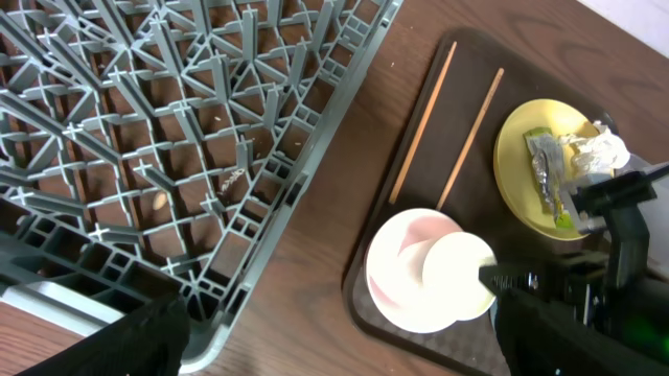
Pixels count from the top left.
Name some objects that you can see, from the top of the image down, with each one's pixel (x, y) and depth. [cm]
gray dish rack: [150, 149], 32.6 cm
yellow plate: [516, 184], 43.1 cm
wooden chopstick: [393, 195], 38.7 cm
dark brown tray: [475, 202], 41.3 cm

